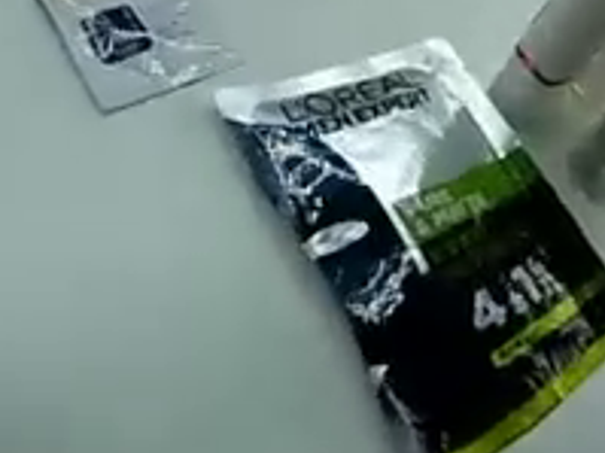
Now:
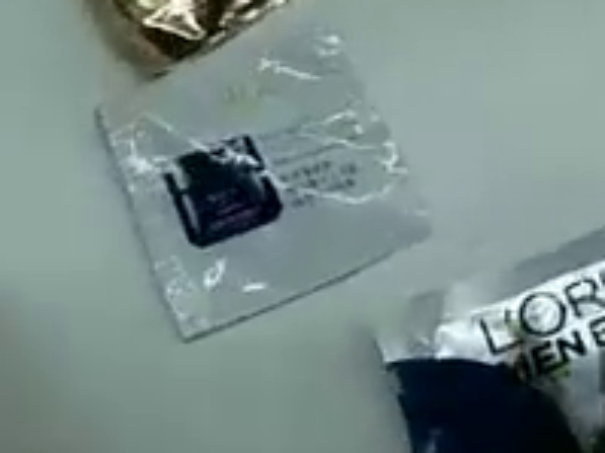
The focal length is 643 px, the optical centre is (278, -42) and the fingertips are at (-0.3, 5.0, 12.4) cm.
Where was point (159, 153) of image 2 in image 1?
[80, 14]
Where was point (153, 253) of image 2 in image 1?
[80, 66]
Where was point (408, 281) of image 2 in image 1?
[232, 85]
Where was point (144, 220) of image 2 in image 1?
[73, 49]
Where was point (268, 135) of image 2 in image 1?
[139, 8]
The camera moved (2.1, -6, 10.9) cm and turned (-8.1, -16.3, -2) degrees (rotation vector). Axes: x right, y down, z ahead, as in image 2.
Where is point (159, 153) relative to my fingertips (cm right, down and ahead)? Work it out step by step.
Same point in image 1: (80, 14)
Lens distortion: small
Corrected for the turn = (80, 14) rotated by (8.1, 16.3, 2) degrees = (269, -82)
Disparity in y = -82 - 153 = -235 px
Pixels from centre = -82 - (-42) = -40 px
Depth = (focal length * move down - pixels from centre * move ahead) / disparity = (643 * (-6) - (-40) * 10.9) / (-235) = (-3858 - (-436)) / (-235) = -3422 / (-235) = 14.6 cm
Right of the camera: about -2.8 cm
Down from the camera: about 4.6 cm
From the fingertips = (right, down, depth) - fingertips = (-2.8, 4.6, 14.6) - (-0.3, 5.0, 12.4) = (-2.5, -0.4, 2.2) cm
Between the fingers? no
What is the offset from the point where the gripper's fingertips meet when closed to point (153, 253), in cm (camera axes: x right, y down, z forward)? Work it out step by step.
Same point in image 1: (80, 66)
Lens distortion: large, but it mostly cancels out here
Corrected for the turn = (80, 66) rotated by (8.1, 16.3, 2) degrees = (268, -33)
Disparity in y = -33 - 253 = -286 px
Pixels from centre = -33 - (-42) = 9 px
Depth = (focal length * move down - pixels from centre * move ahead) / disparity = (643 * (-6) - 9 * 10.9) / (-286) = (-3858 - 98.1) / (-286) = -3956.1 / (-286) = 13.8 cm
Right of the camera: about -2.9 cm
Down from the camera: about 6.9 cm
From the fingertips = (right, down, depth) - fingertips = (-2.9, 6.9, 13.8) - (-0.3, 5.0, 12.4) = (-2.6, 1.9, 1.4) cm
Between the fingers? no
